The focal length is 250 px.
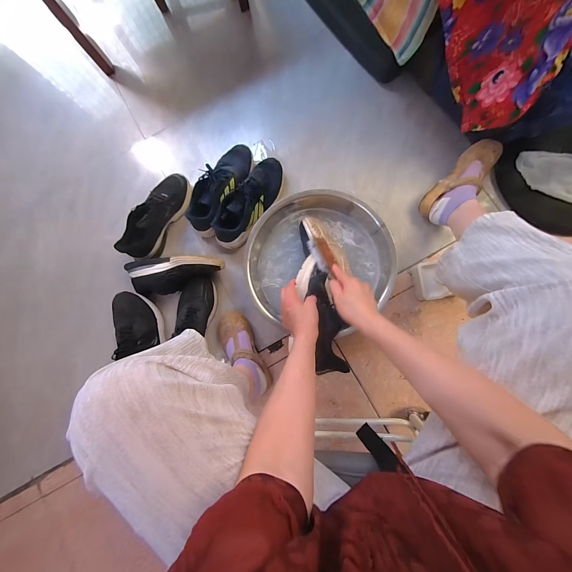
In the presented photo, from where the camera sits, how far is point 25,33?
44.55 inches

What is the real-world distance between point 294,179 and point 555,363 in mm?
712

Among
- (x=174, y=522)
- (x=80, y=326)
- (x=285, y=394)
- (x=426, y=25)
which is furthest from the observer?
(x=80, y=326)

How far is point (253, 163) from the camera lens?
2.578ft

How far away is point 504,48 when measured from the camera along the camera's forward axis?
515 millimetres

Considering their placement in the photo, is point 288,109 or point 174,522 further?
point 288,109

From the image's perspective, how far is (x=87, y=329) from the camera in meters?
0.82

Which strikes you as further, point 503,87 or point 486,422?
point 503,87

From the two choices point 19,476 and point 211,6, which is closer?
point 19,476

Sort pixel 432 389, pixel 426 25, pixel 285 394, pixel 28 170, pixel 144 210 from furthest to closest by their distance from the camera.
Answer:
pixel 28 170 > pixel 144 210 > pixel 426 25 > pixel 285 394 > pixel 432 389

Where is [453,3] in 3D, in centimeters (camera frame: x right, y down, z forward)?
(32.2, -54.2, 48.8)

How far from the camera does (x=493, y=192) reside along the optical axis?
741 mm

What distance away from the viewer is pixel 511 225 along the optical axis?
46.8 cm

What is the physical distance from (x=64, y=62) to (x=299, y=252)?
159.9 centimetres

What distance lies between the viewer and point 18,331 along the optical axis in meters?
0.87

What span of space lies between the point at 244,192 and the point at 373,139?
439 mm

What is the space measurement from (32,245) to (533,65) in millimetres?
1445

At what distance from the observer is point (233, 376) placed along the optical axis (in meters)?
0.51

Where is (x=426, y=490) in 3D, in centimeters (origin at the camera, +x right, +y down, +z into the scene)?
(13.3, 19.2, 23.9)

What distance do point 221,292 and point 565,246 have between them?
736mm

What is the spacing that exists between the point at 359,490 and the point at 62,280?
3.273 ft

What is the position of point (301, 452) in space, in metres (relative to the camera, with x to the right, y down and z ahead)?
(0.019, 0.208, 0.319)

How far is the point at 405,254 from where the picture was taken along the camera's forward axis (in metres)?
0.74
